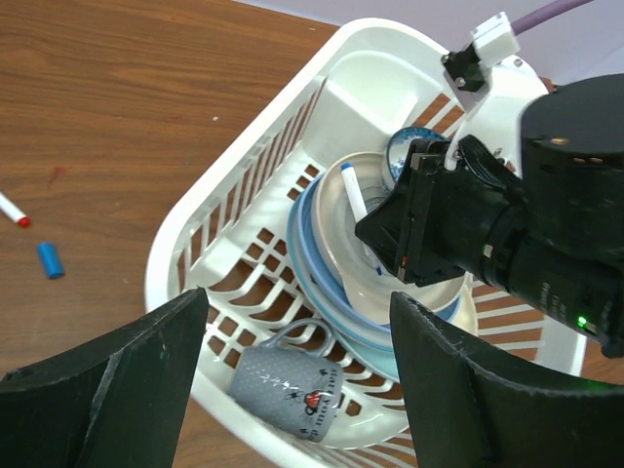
Operator: The gripper needs to line up with the white pen; what side-to-side move does that take?
Robot: left 26.0 cm
Operator: Tell me whether the jaws would still fall short of the small blue cap once pushed 26 cm along their axis.
Robot: no
Operator: How far are the tips of the gripper jaws from the grey mug?
Robot: about 18.7 cm
Operator: how much further forward from the gripper tips to the white pen
Robot: about 16.0 cm
Operator: What is the lateral distance, with direction, from the gripper tips to the small blue cap?
Robot: left 22.5 cm
